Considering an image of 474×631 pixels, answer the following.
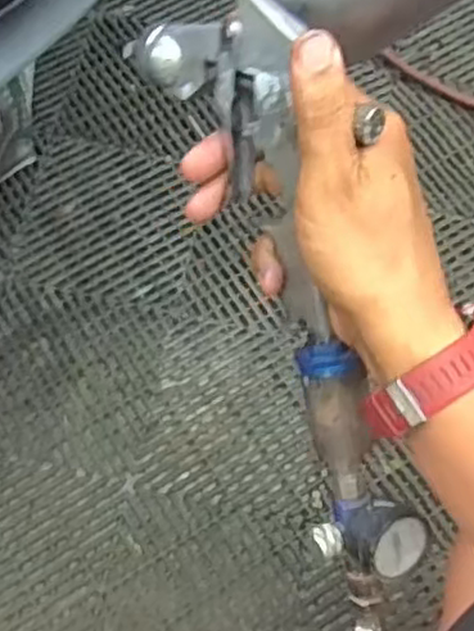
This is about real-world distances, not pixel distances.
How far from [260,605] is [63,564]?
0.682ft

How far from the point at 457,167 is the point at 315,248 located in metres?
0.723

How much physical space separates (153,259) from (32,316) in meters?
0.155

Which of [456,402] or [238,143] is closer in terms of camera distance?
[456,402]

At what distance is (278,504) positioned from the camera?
0.858 m

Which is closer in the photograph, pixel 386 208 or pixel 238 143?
pixel 386 208

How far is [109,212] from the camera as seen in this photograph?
982mm

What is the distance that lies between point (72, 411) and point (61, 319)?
0.355 ft

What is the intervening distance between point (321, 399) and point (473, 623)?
0.235 m

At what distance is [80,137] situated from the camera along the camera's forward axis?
1019 mm

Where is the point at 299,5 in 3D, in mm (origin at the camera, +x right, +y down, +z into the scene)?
(28, -140, 371)

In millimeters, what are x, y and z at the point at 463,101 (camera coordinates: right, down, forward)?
(294, -276, 1059)

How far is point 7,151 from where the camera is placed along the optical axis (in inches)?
33.23

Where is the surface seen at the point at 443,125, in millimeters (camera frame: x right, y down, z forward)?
(264, -242, 1039)

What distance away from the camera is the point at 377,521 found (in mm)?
415

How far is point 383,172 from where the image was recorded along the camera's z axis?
345 millimetres

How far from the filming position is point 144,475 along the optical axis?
852 millimetres

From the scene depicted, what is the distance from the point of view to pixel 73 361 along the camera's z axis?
0.894 metres

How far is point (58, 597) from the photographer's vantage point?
0.800 m

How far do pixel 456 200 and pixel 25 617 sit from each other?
688 mm
